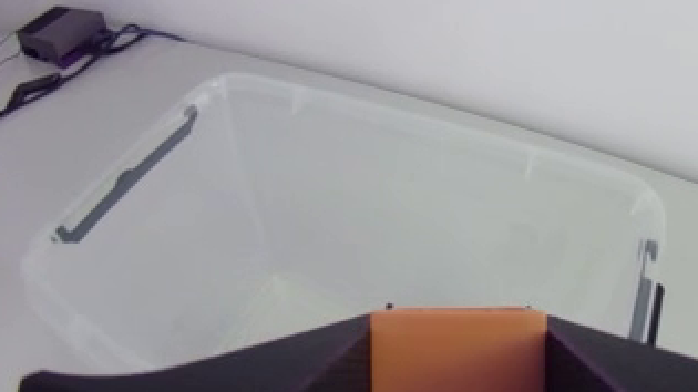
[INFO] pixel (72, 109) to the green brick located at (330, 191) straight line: no green brick visible
